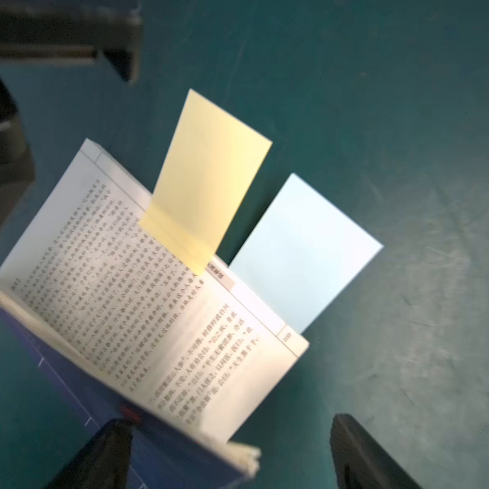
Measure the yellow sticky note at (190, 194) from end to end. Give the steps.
Actual size: about 8.2 cm
Opposite edges: (164, 245), (231, 115)
Size in the image = sqrt((231 - 164)^2 + (245 - 115)^2) = 146 px
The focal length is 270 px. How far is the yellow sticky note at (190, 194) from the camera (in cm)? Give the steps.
Depth = focal length * actual size / size in the image = 270 * 8.2 / 146 = 15.2 cm
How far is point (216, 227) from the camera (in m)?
0.160
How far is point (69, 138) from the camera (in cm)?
19.4
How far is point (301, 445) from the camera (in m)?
0.145
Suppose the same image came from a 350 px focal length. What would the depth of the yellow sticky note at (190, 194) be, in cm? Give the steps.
Depth = focal length * actual size / size in the image = 350 * 8.2 / 146 = 19.7 cm
